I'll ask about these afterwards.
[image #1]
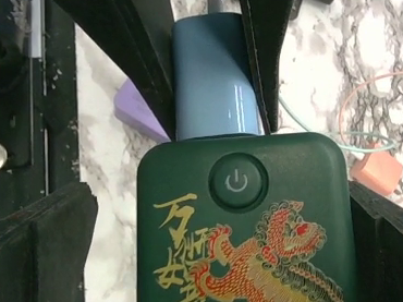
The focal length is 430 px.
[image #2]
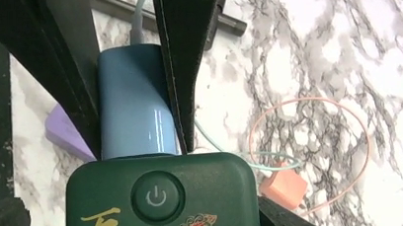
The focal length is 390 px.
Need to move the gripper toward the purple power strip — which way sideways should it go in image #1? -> Left.
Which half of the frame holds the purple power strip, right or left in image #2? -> Left.
